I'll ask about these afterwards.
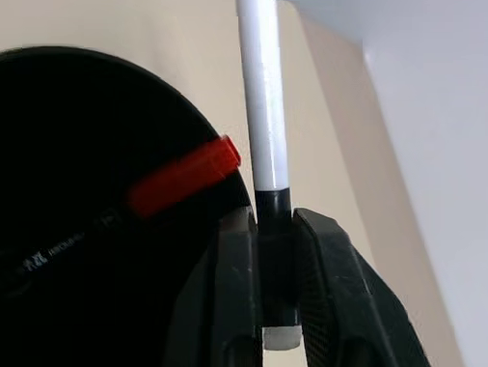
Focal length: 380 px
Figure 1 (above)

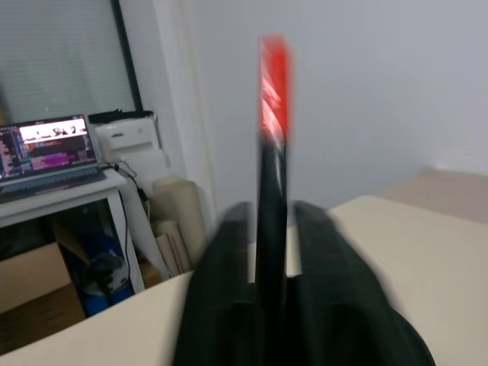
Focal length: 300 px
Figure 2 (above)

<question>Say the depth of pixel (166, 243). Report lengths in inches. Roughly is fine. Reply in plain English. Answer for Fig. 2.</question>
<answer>51 inches from the camera.</answer>
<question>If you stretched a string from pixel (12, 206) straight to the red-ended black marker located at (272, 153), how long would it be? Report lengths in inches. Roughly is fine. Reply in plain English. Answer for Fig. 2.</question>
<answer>Approximately 40 inches.</answer>
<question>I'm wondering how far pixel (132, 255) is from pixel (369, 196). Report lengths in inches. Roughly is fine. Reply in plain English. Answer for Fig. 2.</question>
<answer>Approximately 34 inches.</answer>
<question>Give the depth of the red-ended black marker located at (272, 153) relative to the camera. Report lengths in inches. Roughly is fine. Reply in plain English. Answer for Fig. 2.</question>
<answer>Around 4 inches.</answer>
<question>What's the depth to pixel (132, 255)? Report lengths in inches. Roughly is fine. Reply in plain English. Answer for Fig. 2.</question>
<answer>41 inches, roughly.</answer>
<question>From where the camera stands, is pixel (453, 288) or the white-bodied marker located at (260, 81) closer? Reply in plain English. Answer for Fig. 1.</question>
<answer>I'd say the white-bodied marker located at (260, 81).</answer>
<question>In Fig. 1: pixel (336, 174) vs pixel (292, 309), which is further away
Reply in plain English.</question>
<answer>It's pixel (336, 174).</answer>
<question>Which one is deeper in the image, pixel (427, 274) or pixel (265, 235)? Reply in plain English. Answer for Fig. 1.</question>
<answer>Pixel (427, 274) sits farther back.</answer>
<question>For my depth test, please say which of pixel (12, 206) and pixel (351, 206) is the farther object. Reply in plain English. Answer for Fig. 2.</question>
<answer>That's pixel (12, 206).</answer>
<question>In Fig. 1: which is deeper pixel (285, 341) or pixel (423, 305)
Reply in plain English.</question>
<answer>Pixel (423, 305), I'd say.</answer>
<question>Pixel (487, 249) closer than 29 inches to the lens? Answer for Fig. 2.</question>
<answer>Yes</answer>
